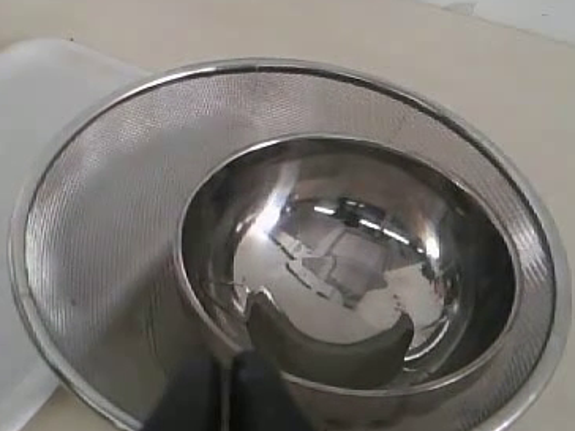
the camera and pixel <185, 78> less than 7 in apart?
No.
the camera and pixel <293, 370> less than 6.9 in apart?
No.
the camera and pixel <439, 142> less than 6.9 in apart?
No.
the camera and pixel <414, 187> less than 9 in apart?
No.
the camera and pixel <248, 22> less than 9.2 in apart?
No.
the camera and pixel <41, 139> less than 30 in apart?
Yes.
